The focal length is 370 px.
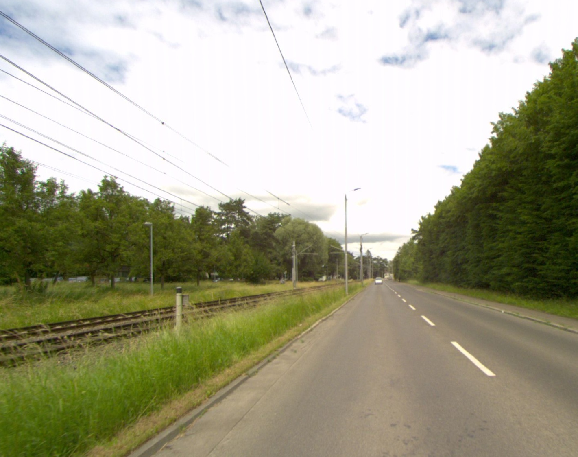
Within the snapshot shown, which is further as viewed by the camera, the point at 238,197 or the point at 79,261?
the point at 238,197

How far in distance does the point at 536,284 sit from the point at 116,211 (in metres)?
33.8

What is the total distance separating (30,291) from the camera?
91.9 feet

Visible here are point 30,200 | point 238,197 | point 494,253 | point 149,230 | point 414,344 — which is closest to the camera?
point 414,344

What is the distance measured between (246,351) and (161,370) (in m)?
2.79

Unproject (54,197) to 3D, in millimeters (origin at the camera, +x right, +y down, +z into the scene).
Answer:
(-14493, -1677, 28626)

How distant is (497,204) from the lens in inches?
993

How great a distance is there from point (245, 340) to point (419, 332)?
16.3 feet

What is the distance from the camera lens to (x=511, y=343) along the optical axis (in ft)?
25.1

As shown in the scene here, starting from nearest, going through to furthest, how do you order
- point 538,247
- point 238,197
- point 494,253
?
point 538,247
point 494,253
point 238,197

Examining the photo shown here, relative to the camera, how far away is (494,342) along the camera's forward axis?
7.91m

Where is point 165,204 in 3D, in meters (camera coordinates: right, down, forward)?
(-11.94, -2.08, 42.74)

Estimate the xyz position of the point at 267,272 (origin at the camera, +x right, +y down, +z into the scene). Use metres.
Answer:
(-3.39, 8.60, 73.08)

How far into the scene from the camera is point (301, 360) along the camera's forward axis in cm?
757

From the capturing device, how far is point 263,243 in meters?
76.6

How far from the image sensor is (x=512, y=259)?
64.0ft

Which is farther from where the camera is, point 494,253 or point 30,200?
point 30,200

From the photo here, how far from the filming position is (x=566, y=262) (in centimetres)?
1549

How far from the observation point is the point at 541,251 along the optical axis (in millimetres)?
18299

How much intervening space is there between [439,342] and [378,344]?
1527 millimetres

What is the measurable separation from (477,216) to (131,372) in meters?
32.5

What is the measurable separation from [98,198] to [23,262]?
946 centimetres
